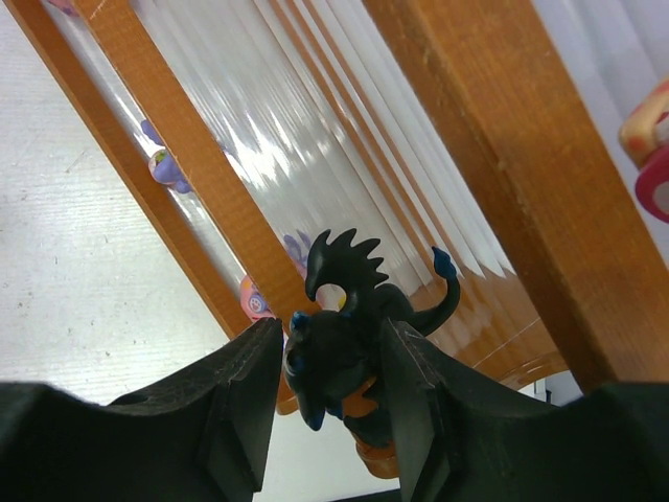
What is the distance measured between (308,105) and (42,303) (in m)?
0.258

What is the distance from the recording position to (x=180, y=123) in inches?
7.01

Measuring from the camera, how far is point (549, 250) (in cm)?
6.0

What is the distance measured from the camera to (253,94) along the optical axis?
333 millimetres

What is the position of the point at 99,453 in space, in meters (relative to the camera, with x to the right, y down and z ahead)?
(-0.024, 0.021, 0.042)

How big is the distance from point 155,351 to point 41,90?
217 mm

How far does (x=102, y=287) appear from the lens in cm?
31.6

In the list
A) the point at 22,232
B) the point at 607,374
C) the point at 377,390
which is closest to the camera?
the point at 607,374

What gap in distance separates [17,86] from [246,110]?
0.168 meters

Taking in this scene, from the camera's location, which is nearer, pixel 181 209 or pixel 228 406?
pixel 228 406

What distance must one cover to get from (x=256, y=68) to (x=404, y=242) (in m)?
0.189

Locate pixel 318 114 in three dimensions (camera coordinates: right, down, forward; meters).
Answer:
(-0.012, -0.113, 0.343)

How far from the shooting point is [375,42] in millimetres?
352

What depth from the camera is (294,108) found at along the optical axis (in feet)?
1.113

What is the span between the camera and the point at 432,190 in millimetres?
362

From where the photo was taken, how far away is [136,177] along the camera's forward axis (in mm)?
300

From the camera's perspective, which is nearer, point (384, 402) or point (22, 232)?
point (384, 402)

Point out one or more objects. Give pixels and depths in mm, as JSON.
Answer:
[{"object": "black winged toy", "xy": [346, 336], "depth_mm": 157}, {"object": "white slats", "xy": [346, 126], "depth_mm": 346}, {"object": "shelf", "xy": [502, 158], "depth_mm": 57}]
